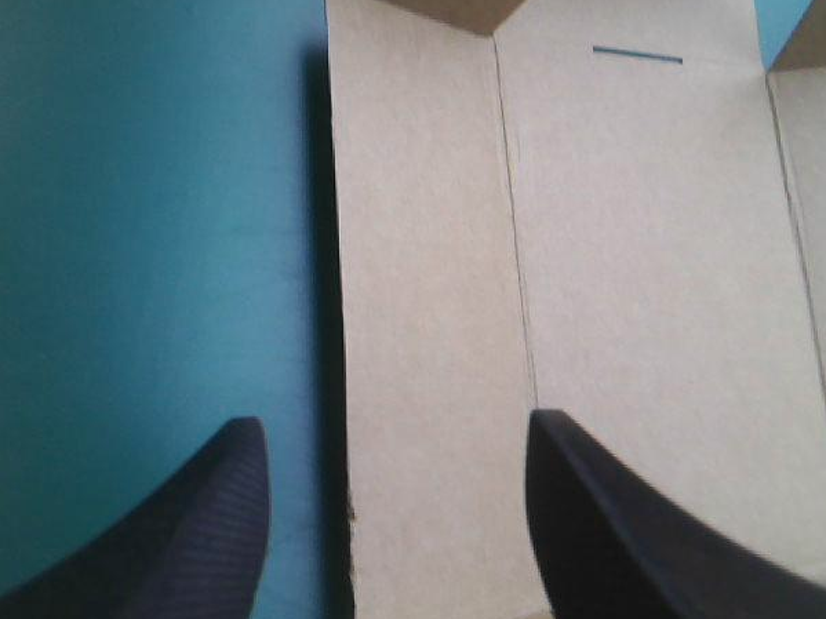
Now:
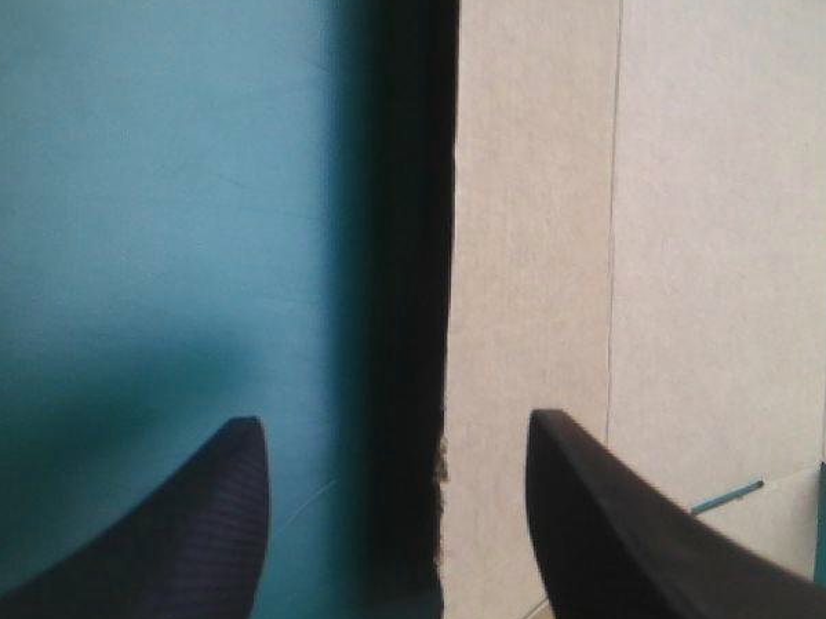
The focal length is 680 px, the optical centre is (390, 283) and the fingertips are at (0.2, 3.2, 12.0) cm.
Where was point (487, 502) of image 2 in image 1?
[395, 540]
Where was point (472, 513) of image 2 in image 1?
[381, 545]
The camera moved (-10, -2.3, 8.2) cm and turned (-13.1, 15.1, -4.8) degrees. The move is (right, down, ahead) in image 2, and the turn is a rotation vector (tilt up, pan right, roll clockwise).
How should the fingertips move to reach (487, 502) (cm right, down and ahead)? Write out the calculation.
Same point in image 1: (395, 540)
Lens distortion: small
Corrected for the turn = (395, 540) rotated by (13.1, -15.1, 4.8) degrees = (201, 371)
Parallax in x = 201 - 487 = -286 px
Pixels from centre = 201 - 390 = -189 px
Depth = (focal length * move right - pixels from centre * move ahead) / parallax = (680 * (-10) - (-189) * 8.2) / (-286) = (-6800 - (-1549.8)) / (-286) = -5250.2 / (-286) = 18.4 cm
Right of the camera = (x - centre x) * depth / focal length = (487 - 390) * 18.4 / 680 = 2.6 cm
Down from the camera = (y - centre y) * depth / focal length = (502 - 283) * 18.4 / 680 = 5.9 cm
From the fingertips = (right, down, depth) - fingertips = (2.6, 5.9, 18.4) - (0.2, 3.2, 12.0) = (2.4, 2.7, 6.4) cm
Between the fingers? no
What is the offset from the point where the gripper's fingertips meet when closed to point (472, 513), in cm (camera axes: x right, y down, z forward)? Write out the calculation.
Same point in image 1: (381, 545)
Lens distortion: small
Corrected for the turn = (381, 545) rotated by (13.1, -15.1, 4.8) degrees = (187, 376)
Parallax in x = 187 - 472 = -285 px
Pixels from centre = 187 - 390 = -203 px
Depth = (focal length * move right - pixels from centre * move ahead) / parallax = (680 * (-10) - (-203) * 8.2) / (-285) = (-6800 - (-1664.6)) / (-285) = -5135.4 / (-285) = 18.0 cm
Right of the camera = (x - centre x) * depth / focal length = (472 - 390) * 18.0 / 680 = 2.2 cm
Down from the camera = (y - centre y) * depth / focal length = (513 - 283) * 18.0 / 680 = 6.1 cm
From the fingertips = (right, down, depth) - fingertips = (2.2, 6.1, 18.0) - (0.2, 3.2, 12.0) = (2.0, 2.9, 6.0) cm
Between the fingers? no
